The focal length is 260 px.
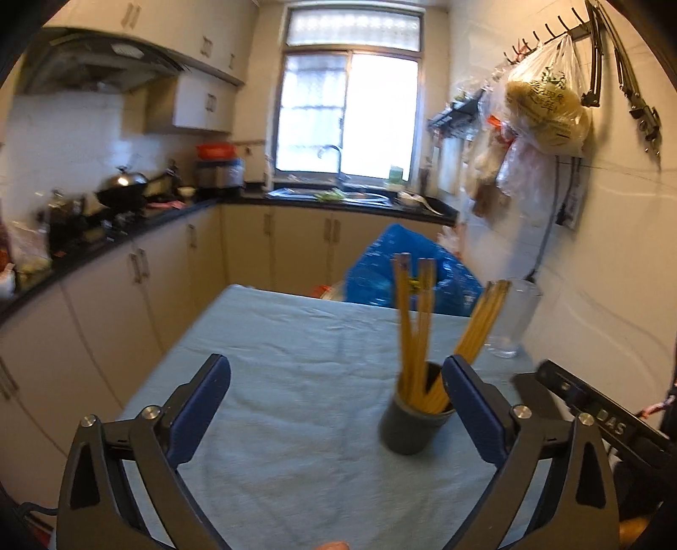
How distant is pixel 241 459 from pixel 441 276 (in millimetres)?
704

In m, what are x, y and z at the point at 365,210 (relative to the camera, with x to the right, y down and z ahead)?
(0.158, -0.394, 1.401)

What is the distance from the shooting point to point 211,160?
52.39 inches

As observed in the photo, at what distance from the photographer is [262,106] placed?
1650 millimetres

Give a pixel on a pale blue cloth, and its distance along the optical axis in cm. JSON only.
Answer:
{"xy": [296, 338], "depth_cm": 45.5}

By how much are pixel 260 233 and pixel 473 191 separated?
120.0cm

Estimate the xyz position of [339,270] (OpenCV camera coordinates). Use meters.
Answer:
(0.014, -0.069, 1.571)

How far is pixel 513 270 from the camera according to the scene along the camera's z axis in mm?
728

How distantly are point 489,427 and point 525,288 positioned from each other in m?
0.49

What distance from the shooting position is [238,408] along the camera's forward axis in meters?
0.30

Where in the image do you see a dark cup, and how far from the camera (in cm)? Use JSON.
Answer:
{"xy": [408, 429], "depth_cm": 24.3}

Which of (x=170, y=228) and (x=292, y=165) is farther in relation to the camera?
(x=292, y=165)

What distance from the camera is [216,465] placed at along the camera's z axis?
221 mm

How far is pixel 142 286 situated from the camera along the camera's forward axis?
2.951 feet

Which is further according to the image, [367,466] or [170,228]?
[170,228]

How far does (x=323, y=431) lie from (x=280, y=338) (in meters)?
0.20

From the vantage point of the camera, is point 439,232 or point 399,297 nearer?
point 399,297

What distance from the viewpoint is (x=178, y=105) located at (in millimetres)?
1054

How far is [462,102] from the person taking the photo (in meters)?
0.90
